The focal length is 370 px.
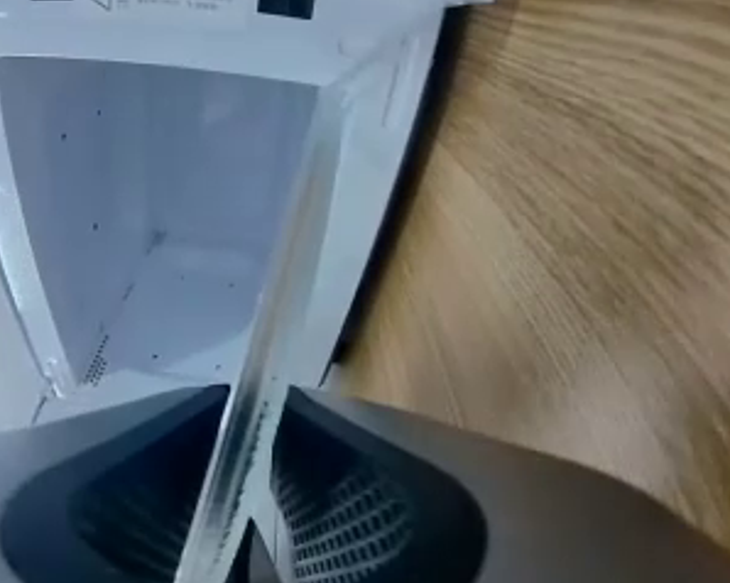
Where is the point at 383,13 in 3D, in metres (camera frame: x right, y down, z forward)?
(0.013, -0.107, 0.122)

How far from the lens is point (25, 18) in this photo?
8.4 centimetres

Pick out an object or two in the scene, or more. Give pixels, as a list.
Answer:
- thin clear strip (243,449)

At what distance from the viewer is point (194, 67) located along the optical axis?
4.77 inches

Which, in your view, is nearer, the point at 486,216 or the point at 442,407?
the point at 486,216

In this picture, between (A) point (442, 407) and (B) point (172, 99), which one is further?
(B) point (172, 99)

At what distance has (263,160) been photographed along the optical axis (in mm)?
404

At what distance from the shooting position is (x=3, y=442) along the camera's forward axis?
0.053m

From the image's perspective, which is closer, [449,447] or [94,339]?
[449,447]

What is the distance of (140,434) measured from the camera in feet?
0.232

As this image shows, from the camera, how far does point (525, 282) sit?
0.116 meters

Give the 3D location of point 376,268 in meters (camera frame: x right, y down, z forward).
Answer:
(0.007, -0.015, 0.248)

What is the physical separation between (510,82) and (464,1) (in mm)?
33

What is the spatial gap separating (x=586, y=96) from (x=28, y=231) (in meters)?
0.267

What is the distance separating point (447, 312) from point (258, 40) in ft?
0.446

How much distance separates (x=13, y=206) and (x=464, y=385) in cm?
24.2

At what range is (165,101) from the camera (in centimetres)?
32.2

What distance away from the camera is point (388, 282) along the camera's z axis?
0.225 metres
